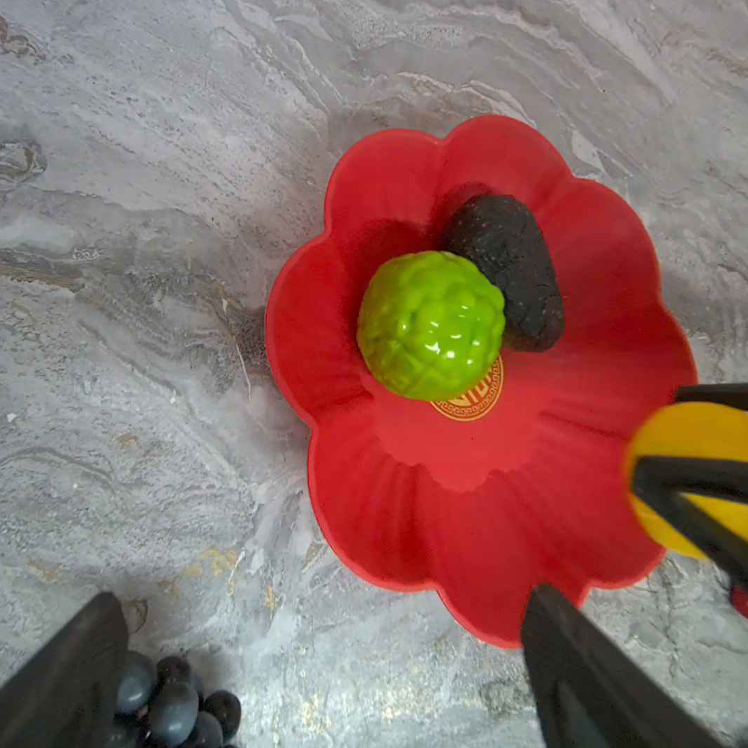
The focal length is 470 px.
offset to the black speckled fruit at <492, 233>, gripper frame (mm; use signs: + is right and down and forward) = 93, -26, 185
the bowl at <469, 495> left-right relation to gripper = right
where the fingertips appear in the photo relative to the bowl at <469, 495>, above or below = below
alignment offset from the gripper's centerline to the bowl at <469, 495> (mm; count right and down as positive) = 88, 108
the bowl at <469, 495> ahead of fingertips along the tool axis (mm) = 147
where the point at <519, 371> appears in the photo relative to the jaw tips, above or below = above
